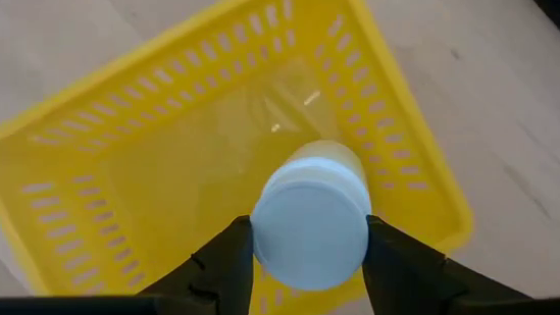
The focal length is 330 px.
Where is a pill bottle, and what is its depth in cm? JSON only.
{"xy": [313, 222], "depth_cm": 9.1}
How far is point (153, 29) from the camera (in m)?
0.171
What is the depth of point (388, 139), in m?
0.132
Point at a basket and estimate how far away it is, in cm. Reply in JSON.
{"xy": [200, 162], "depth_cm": 17.0}
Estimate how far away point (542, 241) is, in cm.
16.6
